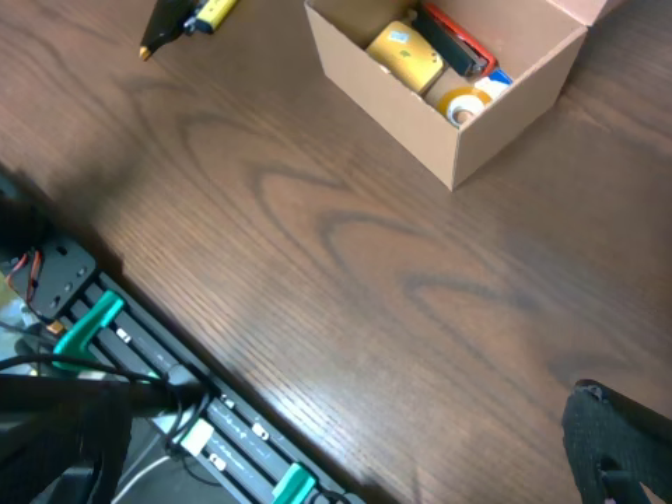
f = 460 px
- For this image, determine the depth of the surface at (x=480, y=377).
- It's 0.366 metres away.
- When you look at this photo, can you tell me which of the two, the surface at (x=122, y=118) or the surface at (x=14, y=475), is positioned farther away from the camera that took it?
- Farther: the surface at (x=122, y=118)
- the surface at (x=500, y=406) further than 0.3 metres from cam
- Yep
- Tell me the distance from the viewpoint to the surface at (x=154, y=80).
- 0.527 metres from the camera.
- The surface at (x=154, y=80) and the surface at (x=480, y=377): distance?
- They're about 0.473 metres apart.
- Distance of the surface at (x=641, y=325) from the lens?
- It's about 0.356 metres away.
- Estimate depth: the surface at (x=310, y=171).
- The depth is 0.453 metres.
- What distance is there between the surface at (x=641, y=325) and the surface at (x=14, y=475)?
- About 0.411 metres.
